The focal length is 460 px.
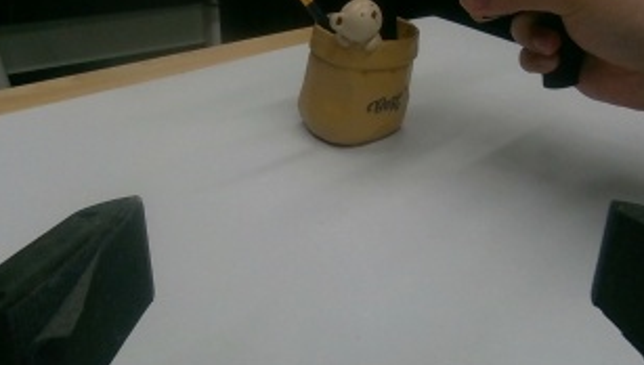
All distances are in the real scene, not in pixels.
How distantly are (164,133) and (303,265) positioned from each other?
0.166m

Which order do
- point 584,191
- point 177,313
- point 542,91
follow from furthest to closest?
point 542,91 → point 584,191 → point 177,313

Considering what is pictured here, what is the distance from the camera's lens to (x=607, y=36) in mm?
249

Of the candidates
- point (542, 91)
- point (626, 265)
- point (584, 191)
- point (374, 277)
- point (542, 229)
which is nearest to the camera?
point (626, 265)

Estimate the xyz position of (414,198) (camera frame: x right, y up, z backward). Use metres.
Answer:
(0.060, -0.010, -0.293)

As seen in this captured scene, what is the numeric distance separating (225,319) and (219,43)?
5.509 ft

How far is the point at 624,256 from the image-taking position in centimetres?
8.1

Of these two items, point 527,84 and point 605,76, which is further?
point 527,84

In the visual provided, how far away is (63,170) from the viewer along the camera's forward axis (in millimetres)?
290

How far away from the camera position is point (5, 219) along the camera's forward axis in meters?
0.249

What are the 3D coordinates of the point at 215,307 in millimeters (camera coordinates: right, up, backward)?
(-50, -59, -212)

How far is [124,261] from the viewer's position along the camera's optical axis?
78mm

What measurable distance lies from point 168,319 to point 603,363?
196 millimetres

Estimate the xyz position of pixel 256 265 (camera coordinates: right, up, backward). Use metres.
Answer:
(-0.034, -0.043, -0.235)

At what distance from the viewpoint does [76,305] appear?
6.5 cm

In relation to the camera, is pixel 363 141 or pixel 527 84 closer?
pixel 363 141

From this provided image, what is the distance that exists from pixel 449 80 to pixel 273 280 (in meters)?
0.313

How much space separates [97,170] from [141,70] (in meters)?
0.220

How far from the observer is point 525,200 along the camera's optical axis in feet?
0.980

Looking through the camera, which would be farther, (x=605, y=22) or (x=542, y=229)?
(x=542, y=229)

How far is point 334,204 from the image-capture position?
0.925ft

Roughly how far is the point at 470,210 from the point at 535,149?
0.110m

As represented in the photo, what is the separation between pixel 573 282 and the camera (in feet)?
0.791
